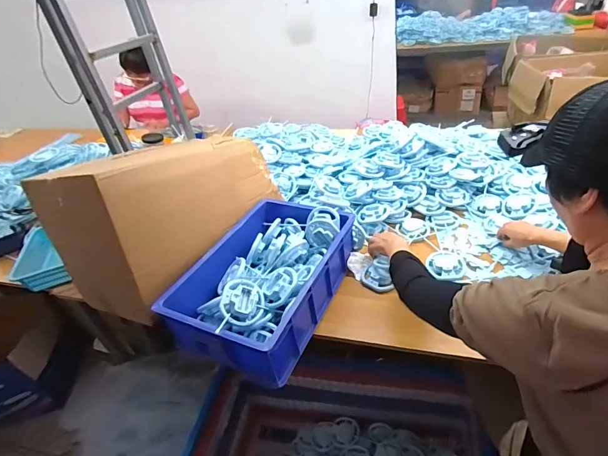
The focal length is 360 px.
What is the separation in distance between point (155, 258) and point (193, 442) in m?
0.60

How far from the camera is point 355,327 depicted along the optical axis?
3.130 feet

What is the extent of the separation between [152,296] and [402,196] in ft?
2.63

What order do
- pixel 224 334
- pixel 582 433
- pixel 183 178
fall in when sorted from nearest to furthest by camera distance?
pixel 582 433 → pixel 224 334 → pixel 183 178

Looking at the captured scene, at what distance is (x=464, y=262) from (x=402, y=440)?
0.73m

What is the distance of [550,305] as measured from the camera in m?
0.45

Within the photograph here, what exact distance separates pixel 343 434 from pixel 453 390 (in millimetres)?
441

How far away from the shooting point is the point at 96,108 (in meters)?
1.36

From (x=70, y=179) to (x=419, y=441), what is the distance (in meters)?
1.36

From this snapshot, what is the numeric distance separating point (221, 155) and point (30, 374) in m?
1.57

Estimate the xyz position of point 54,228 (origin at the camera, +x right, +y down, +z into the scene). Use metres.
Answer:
(-0.707, -0.005, 1.110)

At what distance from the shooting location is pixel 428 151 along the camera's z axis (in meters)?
1.27

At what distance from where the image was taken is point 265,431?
4.791ft

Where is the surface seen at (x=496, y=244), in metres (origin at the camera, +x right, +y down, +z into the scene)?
(0.573, 0.049, 1.033)

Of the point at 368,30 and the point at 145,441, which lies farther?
the point at 368,30

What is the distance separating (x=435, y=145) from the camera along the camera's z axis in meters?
1.31

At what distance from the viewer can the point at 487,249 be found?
102.9 centimetres

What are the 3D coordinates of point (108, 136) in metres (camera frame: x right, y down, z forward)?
(-0.725, -0.345, 1.407)

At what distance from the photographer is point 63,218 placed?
3.527ft

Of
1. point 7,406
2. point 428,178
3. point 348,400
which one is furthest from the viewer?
point 7,406

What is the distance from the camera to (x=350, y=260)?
1.05 metres

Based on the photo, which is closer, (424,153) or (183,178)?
(183,178)

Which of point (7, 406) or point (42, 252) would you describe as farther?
point (7, 406)
